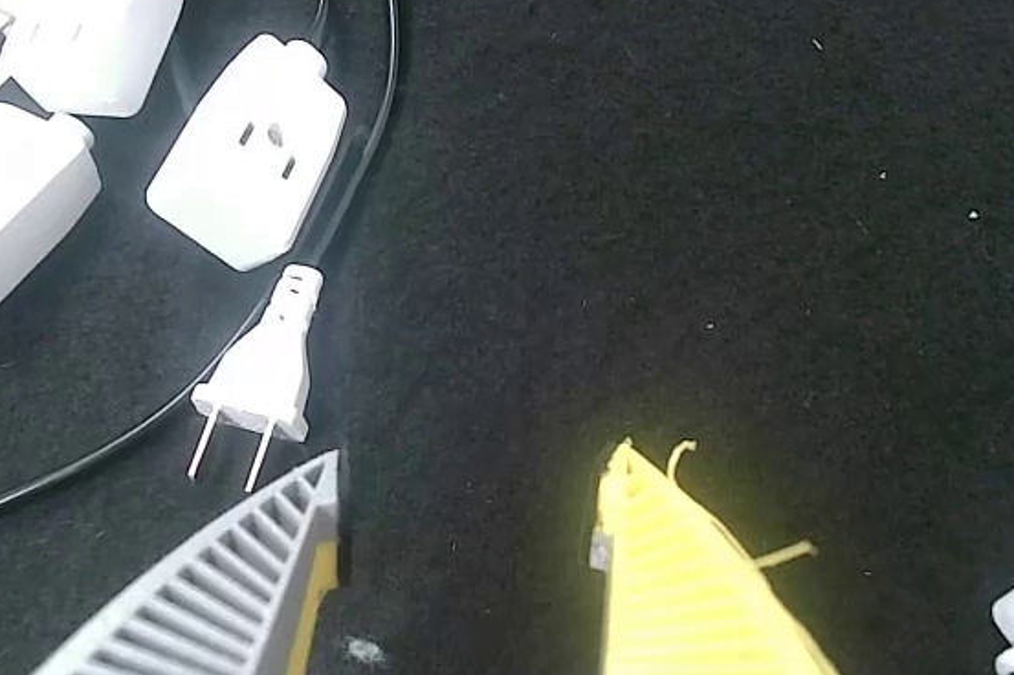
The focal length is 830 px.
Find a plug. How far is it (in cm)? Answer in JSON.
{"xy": [244, 171], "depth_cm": 18.3}
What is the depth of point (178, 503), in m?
0.177
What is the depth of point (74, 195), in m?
0.199
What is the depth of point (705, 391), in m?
0.188
